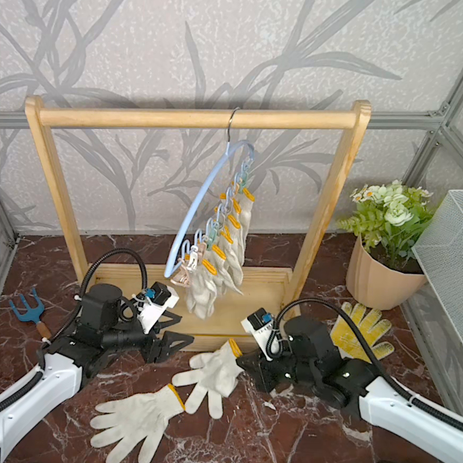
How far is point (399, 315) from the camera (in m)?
1.046
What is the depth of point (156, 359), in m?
0.729
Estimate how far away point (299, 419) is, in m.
0.864
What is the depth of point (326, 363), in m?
0.631
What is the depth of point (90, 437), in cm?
84.0
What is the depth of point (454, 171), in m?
0.962
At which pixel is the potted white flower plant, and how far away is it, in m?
(383, 271), 0.910 m
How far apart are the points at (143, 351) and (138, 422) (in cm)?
22.2
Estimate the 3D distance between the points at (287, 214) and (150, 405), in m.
0.724
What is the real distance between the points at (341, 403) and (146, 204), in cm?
80.3
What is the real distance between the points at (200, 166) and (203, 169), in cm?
1.4
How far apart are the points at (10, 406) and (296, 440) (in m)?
0.616
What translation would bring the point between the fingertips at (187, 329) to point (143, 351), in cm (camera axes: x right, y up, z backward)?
-8.3, -3.3, 5.3
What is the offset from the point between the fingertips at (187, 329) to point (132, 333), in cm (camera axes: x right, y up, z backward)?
-10.0, 0.6, 7.8
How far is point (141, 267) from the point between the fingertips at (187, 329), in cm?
17.8
